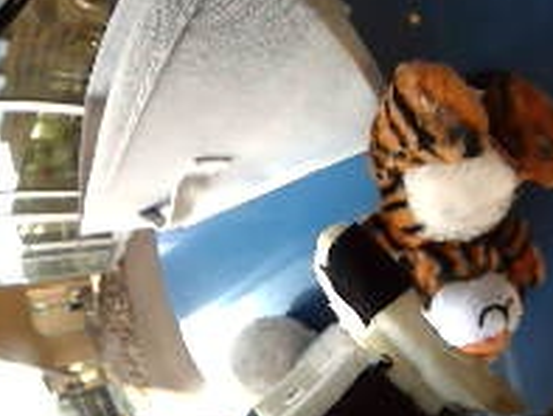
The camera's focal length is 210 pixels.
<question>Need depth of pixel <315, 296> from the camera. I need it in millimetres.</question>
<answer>185 millimetres</answer>
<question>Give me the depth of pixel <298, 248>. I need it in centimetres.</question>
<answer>19.6 centimetres</answer>
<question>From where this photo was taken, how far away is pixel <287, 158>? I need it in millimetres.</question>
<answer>147 millimetres</answer>
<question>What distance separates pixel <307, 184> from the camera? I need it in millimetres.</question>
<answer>190 millimetres</answer>
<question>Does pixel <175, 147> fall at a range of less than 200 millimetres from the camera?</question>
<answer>yep</answer>
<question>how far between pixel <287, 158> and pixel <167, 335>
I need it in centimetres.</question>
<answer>284.0 centimetres</answer>
